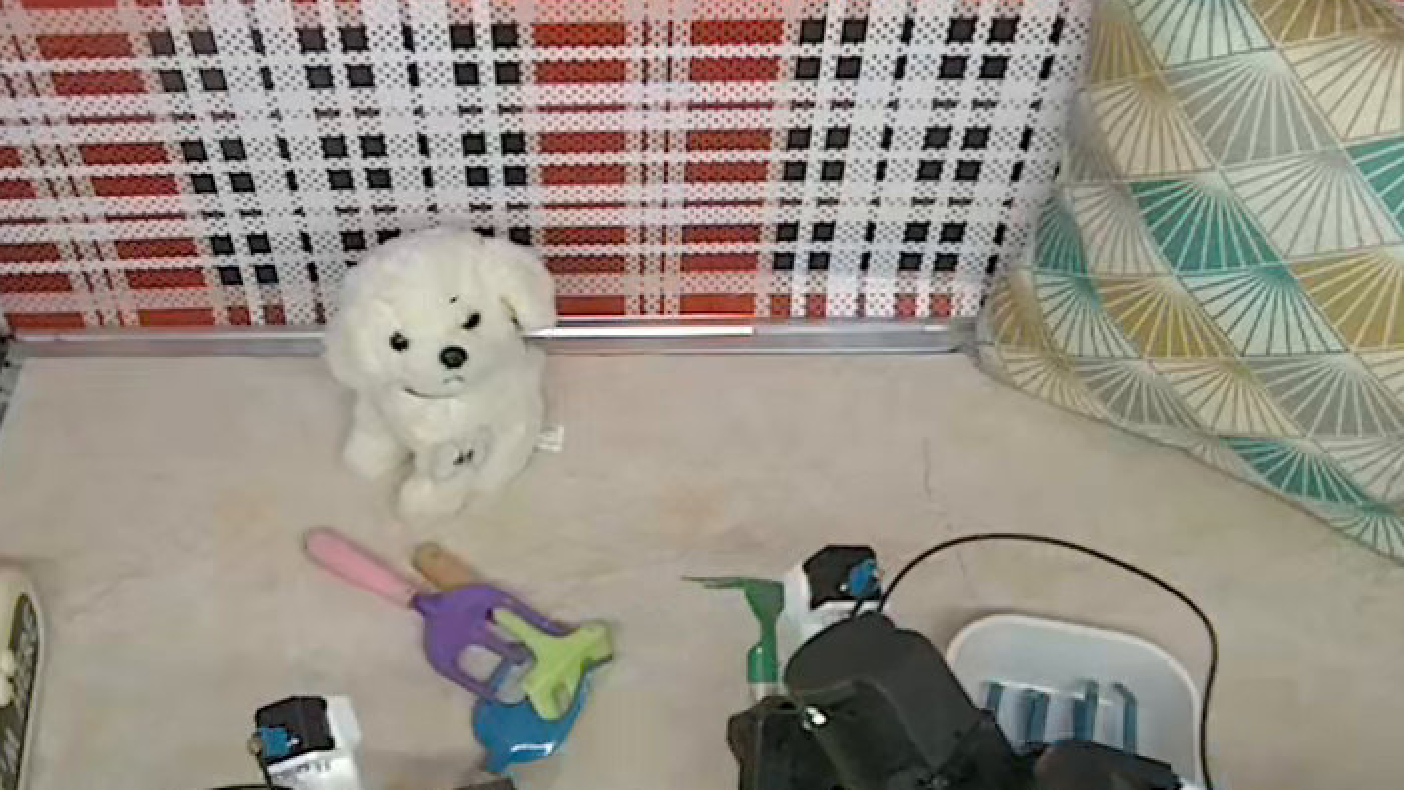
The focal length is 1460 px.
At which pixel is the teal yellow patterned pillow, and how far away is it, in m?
(1319, 250), 0.937 m
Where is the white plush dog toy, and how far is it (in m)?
(433, 338), 0.988 m
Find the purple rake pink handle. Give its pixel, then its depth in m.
(467, 641), 1.038 m
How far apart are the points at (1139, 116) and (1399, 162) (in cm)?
16.3
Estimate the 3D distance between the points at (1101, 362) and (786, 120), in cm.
30.4
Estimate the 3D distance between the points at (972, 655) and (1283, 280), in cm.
31.9
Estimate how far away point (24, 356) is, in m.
1.253
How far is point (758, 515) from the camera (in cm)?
113.3
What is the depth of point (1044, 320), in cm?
112.4
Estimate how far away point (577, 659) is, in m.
1.006
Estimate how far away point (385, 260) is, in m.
0.991
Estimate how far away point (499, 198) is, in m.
1.203
